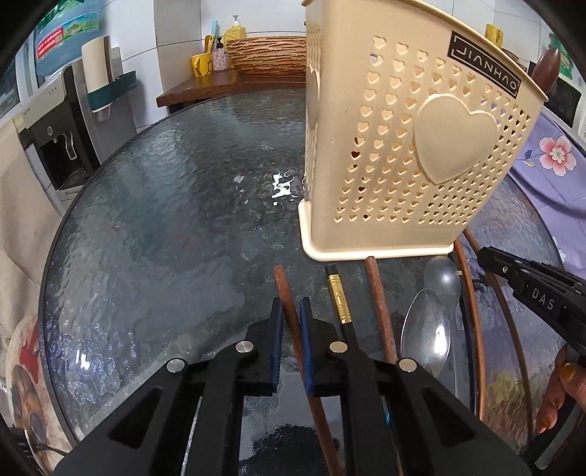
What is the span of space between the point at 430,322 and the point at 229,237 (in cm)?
14.9

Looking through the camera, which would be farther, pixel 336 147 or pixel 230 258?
pixel 230 258

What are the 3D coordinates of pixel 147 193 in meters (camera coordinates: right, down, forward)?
(-0.154, -0.057, 0.199)

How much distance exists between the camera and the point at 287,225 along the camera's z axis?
0.571ft

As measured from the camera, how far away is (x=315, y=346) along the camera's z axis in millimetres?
82

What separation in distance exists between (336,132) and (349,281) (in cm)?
9.6

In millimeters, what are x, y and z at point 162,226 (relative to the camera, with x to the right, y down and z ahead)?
(-113, -17, 171)

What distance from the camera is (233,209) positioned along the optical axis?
184 millimetres

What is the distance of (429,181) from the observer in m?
0.100

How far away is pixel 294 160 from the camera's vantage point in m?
0.233

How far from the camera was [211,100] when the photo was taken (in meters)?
0.399

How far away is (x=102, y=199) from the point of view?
197 mm

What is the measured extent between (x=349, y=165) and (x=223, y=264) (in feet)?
0.344

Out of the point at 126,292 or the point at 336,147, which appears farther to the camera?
the point at 126,292

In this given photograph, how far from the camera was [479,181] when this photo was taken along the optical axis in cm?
9.8

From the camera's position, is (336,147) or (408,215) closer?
(336,147)

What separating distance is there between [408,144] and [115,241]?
0.756 ft

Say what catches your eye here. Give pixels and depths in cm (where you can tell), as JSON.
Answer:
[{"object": "round glass table", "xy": [154, 205]}, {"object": "cream utensil holder", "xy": [410, 147], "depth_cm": 8.4}, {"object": "clear plastic spoon", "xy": [441, 278]}, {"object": "metal spoon", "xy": [426, 330], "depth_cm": 10.7}, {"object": "gold band", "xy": [338, 297]}]
